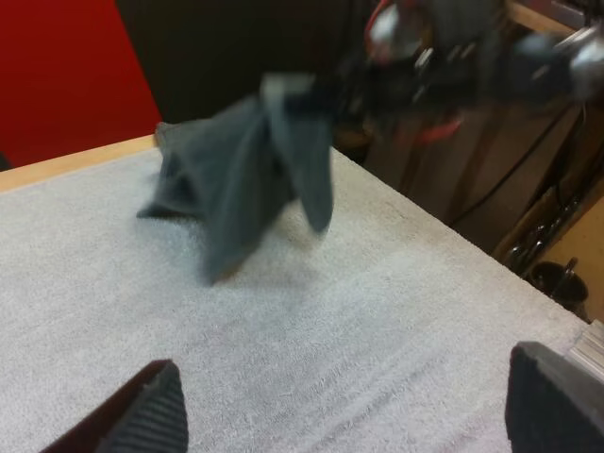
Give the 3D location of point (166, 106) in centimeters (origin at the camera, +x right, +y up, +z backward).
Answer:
(-29.8, 26.3, -116.6)

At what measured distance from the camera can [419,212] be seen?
0.736 metres

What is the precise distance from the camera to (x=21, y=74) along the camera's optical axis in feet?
3.018

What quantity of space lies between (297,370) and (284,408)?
41 millimetres

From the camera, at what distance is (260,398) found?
481mm

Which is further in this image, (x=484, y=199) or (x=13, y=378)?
(x=484, y=199)

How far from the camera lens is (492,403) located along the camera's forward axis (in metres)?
0.517

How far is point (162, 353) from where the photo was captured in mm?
493

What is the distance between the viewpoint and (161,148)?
70.7 cm

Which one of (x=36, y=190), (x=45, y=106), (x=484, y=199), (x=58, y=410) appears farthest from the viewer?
(x=484, y=199)

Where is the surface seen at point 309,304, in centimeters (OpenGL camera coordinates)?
(-0.5, -6.8, -57.3)

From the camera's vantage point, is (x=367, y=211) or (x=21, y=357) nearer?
(x=21, y=357)

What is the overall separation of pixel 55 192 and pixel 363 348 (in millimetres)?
363

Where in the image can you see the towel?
(237, 180)

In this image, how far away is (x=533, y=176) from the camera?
1394 millimetres

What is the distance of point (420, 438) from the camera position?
0.483 metres

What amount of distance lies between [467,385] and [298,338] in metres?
0.163

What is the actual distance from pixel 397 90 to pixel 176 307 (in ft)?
0.915
